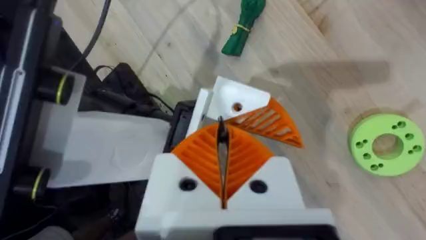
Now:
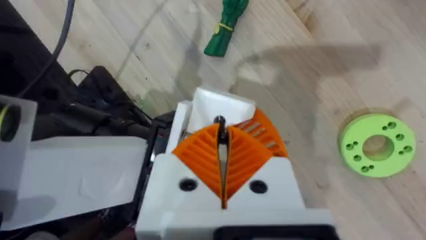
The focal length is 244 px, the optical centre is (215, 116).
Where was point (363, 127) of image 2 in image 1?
[373, 125]
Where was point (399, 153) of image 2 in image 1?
[409, 152]
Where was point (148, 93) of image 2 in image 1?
[167, 90]
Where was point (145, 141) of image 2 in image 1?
[168, 123]
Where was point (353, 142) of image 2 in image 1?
[363, 140]
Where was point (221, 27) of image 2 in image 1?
[238, 28]
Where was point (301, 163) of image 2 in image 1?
[312, 160]
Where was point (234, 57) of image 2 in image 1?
[250, 57]
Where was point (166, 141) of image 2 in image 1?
[187, 124]
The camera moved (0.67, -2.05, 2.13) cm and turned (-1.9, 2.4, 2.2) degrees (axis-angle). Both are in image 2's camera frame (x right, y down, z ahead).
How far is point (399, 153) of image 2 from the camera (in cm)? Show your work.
Match in image 1: (409, 152)
Lens distortion: small
Corrected for the turn = (409, 152) rotated by (1.9, -2.4, -2.2) degrees = (393, 136)
Disparity in y = 136 - 153 = -17 px
Pixels from centre = 136 - 116 = 20 px
Depth = (focal length * move down - pixels from centre * move ahead) / disparity = (244 * (-2.05) - 20 * 2.13) / (-17) = (-500.2 - 42.6) / (-17) = -542.8 / (-17) = 31.9 cm
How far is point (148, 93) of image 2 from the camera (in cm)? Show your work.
Match in image 1: (167, 90)
Lens distortion: small
Corrected for the turn = (167, 90) rotated by (1.9, -2.4, -2.2) degrees = (155, 84)
Disparity in y = 84 - 93 = -9 px, too small to triangulate
Estimated depth ~ 41.9 cm
